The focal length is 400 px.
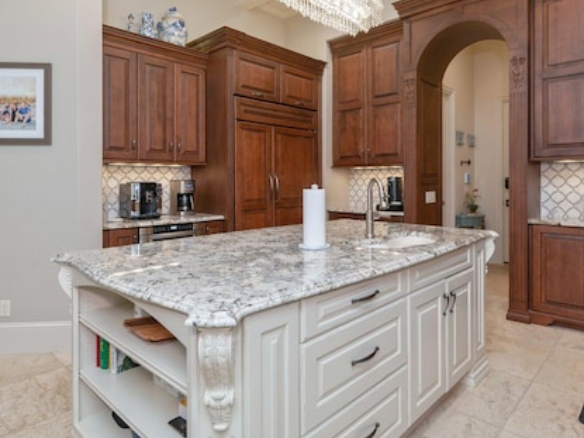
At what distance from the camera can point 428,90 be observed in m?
4.14

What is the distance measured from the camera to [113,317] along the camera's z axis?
178 cm

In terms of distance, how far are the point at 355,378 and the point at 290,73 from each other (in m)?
3.76

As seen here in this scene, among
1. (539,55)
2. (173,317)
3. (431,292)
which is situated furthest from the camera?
(539,55)

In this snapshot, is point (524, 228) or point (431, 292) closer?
point (431, 292)

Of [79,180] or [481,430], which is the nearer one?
[481,430]

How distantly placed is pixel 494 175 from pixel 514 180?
8.32 feet

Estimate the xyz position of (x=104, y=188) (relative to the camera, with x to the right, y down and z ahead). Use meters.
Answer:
(-1.75, -0.31, 3.96)

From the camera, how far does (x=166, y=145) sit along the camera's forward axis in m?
3.95

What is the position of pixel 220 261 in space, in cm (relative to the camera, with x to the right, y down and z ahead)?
(-28, 16, 166)

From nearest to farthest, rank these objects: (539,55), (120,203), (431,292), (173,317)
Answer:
(173,317)
(431,292)
(539,55)
(120,203)

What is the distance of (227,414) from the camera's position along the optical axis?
3.67 feet

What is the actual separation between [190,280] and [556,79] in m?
3.37

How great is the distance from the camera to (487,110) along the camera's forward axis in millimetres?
5694

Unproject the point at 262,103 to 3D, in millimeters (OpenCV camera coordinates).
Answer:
(-299, -1235, 4249)

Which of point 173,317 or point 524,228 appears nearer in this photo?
point 173,317

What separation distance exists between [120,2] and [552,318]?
196 inches

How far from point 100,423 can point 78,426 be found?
3.8 inches

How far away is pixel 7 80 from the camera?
3.13m

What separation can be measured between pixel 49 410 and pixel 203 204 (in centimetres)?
237

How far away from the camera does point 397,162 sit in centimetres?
426

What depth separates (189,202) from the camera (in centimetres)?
428

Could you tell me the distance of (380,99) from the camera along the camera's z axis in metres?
4.35
